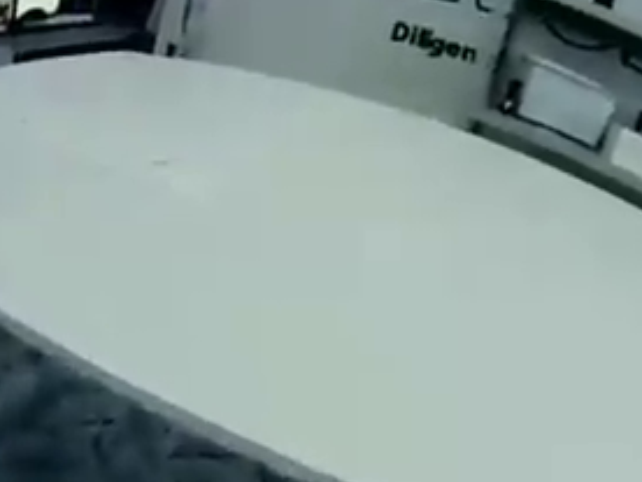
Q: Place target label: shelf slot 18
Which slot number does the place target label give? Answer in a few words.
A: Shelf slot 18
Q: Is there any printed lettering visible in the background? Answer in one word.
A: Yes
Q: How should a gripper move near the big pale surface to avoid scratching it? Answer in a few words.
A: Slowly, without scraping it
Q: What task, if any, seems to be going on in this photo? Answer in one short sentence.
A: No clear task is visible, as the tabletop looks almost empty.
Q: What's the range from the camera to the table at pixel (515, 371)? Reply in plain English.
A: Looks like 8.3 inches.
